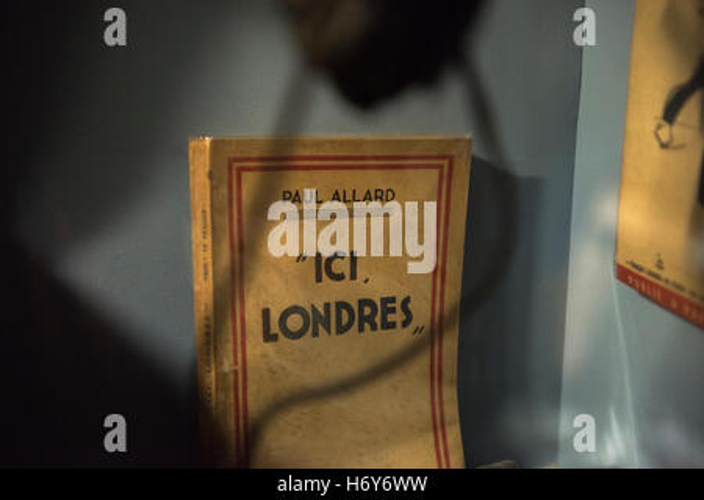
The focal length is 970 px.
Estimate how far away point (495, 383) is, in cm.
51.0
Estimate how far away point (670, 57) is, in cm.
42.7
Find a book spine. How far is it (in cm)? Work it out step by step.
Location: (202, 291)
Edge pixels: (199, 138), (208, 463)
Size in pixels = sqrt((208 - 199)^2 + (463 - 138)^2) = 325 px
Real size ≈ 14.9 cm
Distance from the camera = focal length * real size / size in pixels = 970 * 14.9 / 325 = 44.5 cm
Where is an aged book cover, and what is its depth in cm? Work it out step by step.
Location: (330, 300)
Edge pixels: (327, 138), (330, 466)
Size in pixels = sqrt((330 - 327)^2 + (466 - 138)^2) = 328 px
Real size ≈ 15.4 cm
Distance from the camera = focal length * real size / size in pixels = 970 * 15.4 / 328 = 45.5 cm
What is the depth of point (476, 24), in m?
0.474
